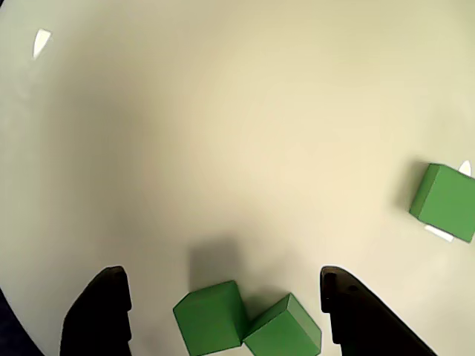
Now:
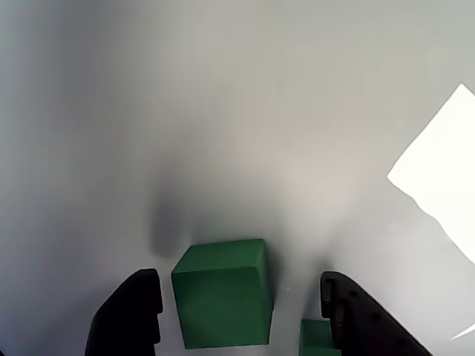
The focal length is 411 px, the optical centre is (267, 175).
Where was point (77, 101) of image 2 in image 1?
[108, 211]
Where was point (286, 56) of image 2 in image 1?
[227, 162]
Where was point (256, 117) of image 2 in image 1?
[217, 204]
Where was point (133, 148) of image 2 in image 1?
[149, 236]
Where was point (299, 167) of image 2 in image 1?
[250, 230]
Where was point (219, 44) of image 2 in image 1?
[186, 162]
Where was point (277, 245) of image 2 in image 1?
[248, 280]
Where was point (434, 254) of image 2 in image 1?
[359, 269]
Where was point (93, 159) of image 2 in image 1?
[126, 246]
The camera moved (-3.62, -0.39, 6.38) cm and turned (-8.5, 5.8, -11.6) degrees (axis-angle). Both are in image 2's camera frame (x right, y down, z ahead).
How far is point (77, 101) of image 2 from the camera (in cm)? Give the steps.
Match in image 1: (108, 211)
Lens distortion: too large to triangulate
Estimated depth ≈ 11.2 cm
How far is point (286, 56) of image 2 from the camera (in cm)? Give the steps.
Match in image 1: (227, 162)
Lens distortion: too large to triangulate
Estimated depth ≈ 10.8 cm
